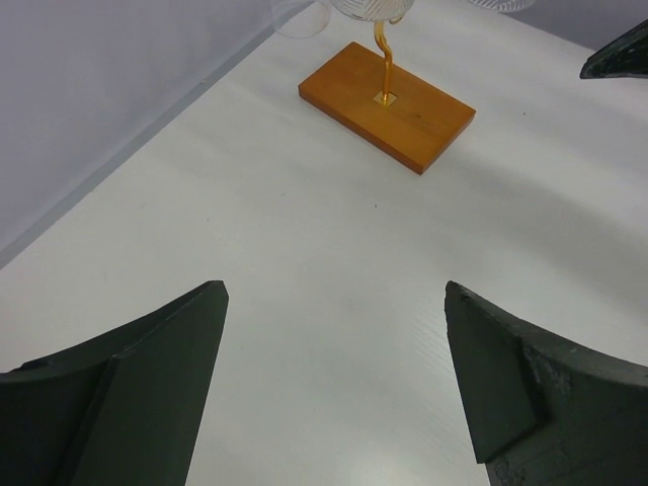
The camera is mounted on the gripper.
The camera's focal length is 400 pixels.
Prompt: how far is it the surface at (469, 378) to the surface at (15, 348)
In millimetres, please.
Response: ~485 millimetres.

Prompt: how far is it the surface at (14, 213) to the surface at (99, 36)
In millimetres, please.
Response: ~233 millimetres.

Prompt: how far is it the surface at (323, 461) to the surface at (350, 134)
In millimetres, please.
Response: ~387 millimetres.

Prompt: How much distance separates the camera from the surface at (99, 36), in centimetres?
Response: ~44.8 centimetres.

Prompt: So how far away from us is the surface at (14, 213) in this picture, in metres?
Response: ~0.473 metres.

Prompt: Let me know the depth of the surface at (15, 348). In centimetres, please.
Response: ~41.7 centimetres.

